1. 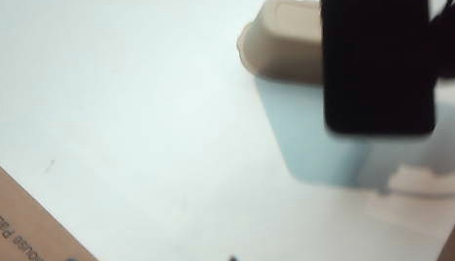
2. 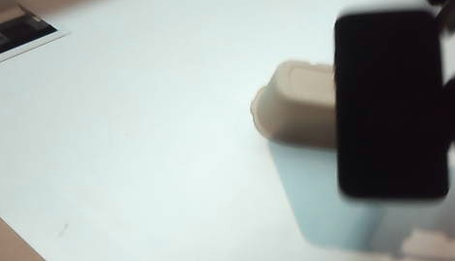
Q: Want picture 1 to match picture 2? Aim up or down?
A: up
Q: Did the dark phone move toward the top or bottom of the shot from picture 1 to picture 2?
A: bottom
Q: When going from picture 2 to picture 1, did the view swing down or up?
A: down
